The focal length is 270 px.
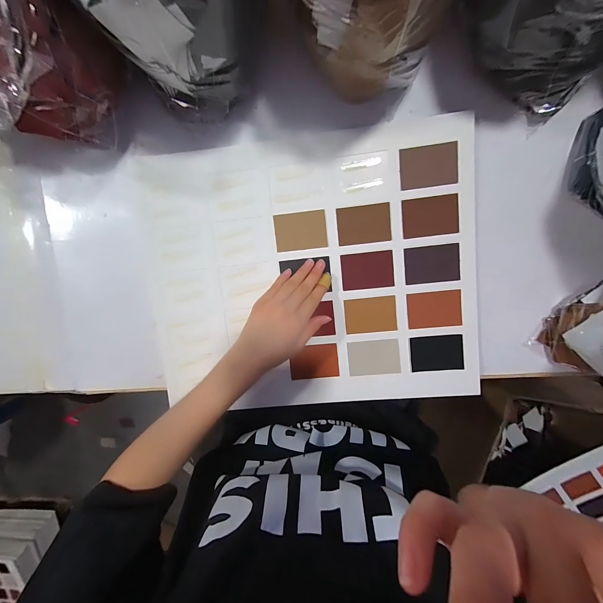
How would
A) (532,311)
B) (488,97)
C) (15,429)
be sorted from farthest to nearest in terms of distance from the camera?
(15,429) > (532,311) > (488,97)

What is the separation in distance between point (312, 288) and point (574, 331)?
0.315 metres

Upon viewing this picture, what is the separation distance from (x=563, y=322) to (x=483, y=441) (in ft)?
1.317

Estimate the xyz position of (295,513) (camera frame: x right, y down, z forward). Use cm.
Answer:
(-0.5, 18.3, 23.2)

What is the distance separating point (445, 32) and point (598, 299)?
35.0cm

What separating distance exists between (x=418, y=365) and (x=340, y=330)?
11.4 cm

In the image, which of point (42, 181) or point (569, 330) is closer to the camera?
point (569, 330)

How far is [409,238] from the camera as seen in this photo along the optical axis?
1.129 ft

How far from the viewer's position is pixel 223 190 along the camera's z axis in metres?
0.344

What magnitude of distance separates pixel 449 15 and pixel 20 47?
41.4 centimetres

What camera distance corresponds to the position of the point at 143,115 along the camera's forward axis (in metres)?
0.338

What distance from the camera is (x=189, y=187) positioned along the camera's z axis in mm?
345

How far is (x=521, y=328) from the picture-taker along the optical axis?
353mm

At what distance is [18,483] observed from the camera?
4.621ft

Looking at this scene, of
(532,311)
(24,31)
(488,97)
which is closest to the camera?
(24,31)

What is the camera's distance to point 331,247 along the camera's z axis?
13.92 inches

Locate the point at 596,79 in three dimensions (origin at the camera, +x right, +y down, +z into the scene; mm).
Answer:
(347, -261, 314)

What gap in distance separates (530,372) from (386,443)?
8.60 inches

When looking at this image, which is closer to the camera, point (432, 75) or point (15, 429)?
point (432, 75)

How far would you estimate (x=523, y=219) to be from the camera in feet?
1.077

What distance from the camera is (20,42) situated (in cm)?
22.3

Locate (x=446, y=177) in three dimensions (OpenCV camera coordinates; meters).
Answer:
(0.178, -0.153, 0.328)

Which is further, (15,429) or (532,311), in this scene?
(15,429)
